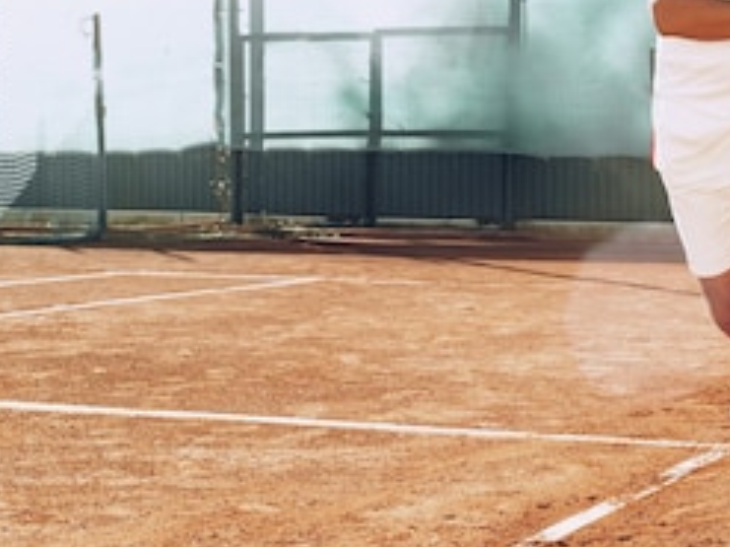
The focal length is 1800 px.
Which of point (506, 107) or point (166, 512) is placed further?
point (506, 107)

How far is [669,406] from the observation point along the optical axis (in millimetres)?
6207

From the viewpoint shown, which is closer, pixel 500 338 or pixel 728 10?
pixel 728 10

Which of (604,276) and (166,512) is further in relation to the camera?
(604,276)

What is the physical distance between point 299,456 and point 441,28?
11466 millimetres

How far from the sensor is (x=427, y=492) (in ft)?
15.9

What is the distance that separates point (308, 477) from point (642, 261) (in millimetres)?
8999

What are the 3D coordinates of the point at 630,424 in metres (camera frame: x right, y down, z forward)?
(0.86, 0.49, 5.82)

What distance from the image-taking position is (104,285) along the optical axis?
11.7m

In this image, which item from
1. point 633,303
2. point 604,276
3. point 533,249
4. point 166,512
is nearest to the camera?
point 166,512

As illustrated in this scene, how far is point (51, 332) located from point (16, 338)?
0.28 metres

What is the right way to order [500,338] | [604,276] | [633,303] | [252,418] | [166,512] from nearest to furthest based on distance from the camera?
1. [166,512]
2. [252,418]
3. [500,338]
4. [633,303]
5. [604,276]

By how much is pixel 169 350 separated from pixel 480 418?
2.47 metres

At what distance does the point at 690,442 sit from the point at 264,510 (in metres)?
1.45

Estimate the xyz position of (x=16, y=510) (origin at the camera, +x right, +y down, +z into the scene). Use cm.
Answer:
(-90, 61, 480)

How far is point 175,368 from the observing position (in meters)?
7.56

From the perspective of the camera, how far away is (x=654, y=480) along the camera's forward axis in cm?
488

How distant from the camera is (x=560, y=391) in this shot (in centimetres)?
660

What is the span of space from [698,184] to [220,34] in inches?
493

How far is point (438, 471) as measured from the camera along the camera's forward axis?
5115 mm

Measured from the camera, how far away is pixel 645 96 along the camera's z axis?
15.4 m

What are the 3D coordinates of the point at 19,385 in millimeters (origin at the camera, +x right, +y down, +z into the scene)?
(-1317, 424, 7077)

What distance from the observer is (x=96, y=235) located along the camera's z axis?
1658 centimetres
